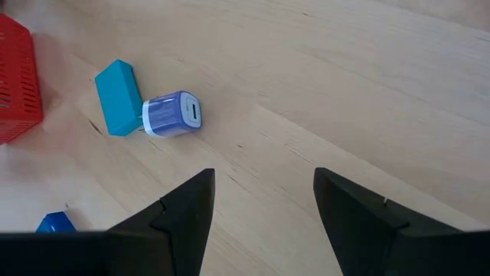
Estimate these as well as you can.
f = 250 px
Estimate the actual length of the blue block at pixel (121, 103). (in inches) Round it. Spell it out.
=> Three inches.
